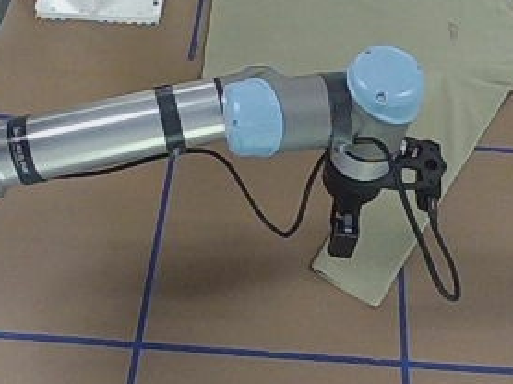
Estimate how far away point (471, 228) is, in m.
1.13
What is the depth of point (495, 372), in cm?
99.8
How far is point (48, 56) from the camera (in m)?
1.35
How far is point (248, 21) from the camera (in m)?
1.41
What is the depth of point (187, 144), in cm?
77.8
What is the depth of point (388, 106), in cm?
64.2
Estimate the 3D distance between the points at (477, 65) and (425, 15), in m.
0.16
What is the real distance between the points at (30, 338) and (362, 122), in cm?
65.4
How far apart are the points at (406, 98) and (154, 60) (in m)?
0.80
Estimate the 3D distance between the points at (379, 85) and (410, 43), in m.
0.77
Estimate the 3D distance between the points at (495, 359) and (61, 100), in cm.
88.1
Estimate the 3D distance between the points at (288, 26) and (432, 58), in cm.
29.6
